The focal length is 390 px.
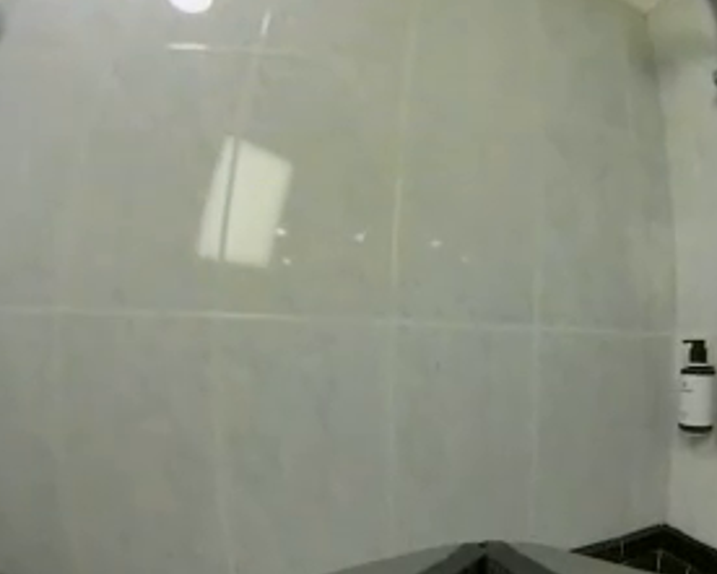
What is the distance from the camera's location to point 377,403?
536 mm

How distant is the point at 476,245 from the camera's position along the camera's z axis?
58.1 cm

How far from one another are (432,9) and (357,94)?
0.780 ft

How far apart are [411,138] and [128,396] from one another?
1.760 ft

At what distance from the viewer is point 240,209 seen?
1.832 feet

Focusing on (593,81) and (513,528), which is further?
(593,81)

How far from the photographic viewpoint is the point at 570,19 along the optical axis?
2.211 ft

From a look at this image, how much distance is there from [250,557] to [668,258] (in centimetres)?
89.7

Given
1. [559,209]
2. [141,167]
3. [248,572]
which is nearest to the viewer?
[248,572]

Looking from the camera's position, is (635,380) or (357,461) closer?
(357,461)

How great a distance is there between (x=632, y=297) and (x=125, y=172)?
838mm

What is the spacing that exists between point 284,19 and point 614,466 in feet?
3.106

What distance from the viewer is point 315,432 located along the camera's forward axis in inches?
20.63

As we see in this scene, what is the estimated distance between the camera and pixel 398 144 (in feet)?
1.942

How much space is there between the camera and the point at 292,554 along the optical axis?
1.629 ft

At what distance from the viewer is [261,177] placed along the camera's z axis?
0.567 metres

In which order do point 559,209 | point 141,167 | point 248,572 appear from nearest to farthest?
1. point 248,572
2. point 141,167
3. point 559,209

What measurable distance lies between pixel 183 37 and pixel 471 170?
0.500 metres

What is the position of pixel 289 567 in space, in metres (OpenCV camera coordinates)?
(-0.120, 0.389, 0.494)

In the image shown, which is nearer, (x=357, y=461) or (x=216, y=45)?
(x=357, y=461)

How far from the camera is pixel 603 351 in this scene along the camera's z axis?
577 millimetres

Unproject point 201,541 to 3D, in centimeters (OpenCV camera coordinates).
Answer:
(-23.8, 33.9, 49.1)

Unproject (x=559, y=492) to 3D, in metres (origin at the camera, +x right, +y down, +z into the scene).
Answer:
(0.320, 0.343, 0.536)
